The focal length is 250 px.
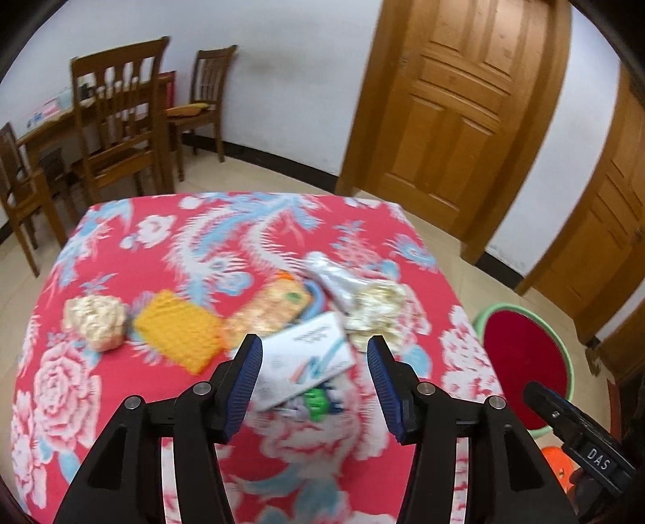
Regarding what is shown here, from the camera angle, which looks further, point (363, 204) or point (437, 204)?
point (437, 204)

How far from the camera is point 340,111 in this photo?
46.29 inches

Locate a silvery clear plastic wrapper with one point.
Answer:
(335, 278)

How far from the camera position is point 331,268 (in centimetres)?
25.0

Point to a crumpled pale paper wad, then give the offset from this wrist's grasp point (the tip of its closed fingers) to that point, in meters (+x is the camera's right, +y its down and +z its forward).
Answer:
(377, 310), offset (0.051, -0.006, 0.073)

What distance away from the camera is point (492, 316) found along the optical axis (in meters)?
0.342

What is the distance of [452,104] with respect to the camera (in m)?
0.991

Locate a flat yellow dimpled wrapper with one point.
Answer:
(177, 333)

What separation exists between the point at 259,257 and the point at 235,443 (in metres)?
0.202

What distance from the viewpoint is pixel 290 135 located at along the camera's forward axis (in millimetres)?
1415

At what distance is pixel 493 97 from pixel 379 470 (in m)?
1.605

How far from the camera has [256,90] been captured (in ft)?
4.190

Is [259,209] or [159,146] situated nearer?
[259,209]

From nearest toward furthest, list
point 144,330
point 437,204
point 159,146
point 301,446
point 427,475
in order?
point 427,475 < point 301,446 < point 144,330 < point 159,146 < point 437,204

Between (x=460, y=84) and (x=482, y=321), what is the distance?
1.372m

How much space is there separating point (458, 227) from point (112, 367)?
5.669 ft

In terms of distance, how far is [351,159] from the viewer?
1.320 meters

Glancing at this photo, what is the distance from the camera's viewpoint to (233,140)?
5.310ft

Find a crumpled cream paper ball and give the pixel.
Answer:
(96,321)

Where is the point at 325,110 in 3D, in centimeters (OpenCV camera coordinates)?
(4.6, -95.9, 121.4)

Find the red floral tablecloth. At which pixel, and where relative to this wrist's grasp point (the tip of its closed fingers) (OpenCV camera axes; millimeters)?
(121, 258), offset (-246, -57, 112)

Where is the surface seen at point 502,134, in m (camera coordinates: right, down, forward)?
(1.038, -0.792, 0.933)

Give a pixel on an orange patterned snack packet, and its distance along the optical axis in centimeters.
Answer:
(268,308), 21.4 centimeters
